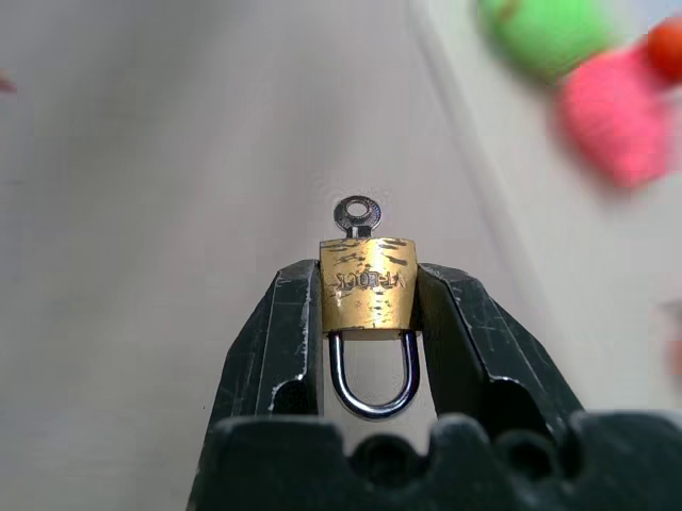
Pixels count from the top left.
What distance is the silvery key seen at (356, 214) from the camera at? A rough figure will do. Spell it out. Five inches.
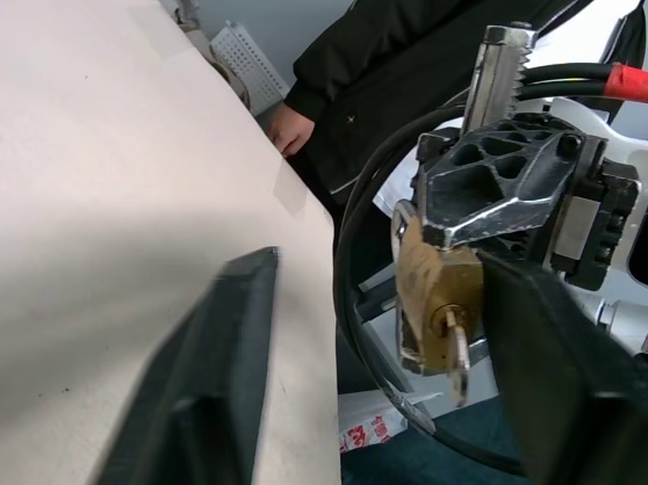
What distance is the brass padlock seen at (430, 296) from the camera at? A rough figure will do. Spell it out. Three inches.
